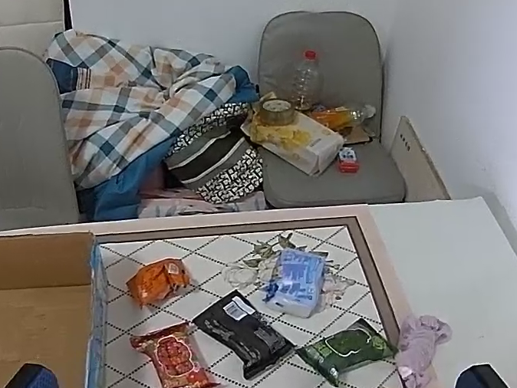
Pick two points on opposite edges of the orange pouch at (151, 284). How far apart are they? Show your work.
True span: about 8.9 cm
Opposite edges: (131, 296), (185, 266)
Span in the image = sqrt((185 - 131)^2 + (296 - 266)^2) = 62 px
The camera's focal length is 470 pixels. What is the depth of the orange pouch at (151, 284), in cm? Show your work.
Depth = focal length * true span / span in the image = 470 * 8.9 / 62 = 67.5 cm
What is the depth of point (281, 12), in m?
1.307
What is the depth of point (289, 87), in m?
1.386
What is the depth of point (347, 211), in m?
0.824
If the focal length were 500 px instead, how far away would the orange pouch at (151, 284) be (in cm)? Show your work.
Depth = focal length * true span / span in the image = 500 * 8.9 / 62 = 71.8 cm
